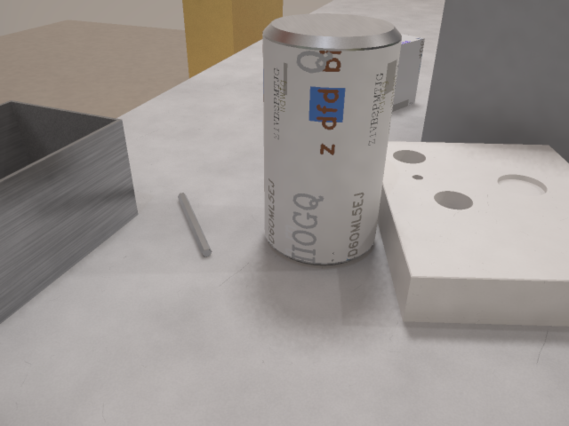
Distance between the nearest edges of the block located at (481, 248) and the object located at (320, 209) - 0.004 m
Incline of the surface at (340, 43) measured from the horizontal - 46 degrees
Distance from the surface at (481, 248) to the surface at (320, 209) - 0.081 m
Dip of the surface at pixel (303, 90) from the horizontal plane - 90 degrees
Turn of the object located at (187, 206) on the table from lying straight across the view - 68 degrees
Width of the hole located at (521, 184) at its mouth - 0.028 m
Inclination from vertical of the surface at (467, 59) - 0 degrees
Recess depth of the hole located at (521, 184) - 0.003 m
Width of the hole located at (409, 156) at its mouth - 0.022 m
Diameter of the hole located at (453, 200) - 0.022 m
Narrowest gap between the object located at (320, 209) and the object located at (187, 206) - 0.032 m
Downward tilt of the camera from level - 31 degrees
